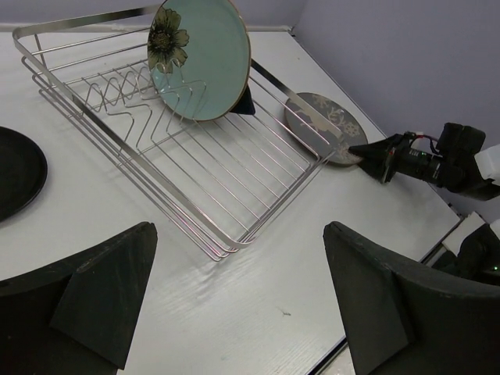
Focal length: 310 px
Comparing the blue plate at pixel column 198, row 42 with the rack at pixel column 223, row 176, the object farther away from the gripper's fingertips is the blue plate.
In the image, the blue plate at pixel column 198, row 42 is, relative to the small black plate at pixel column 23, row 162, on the right.
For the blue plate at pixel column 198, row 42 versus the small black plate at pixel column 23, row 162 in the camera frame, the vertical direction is up.
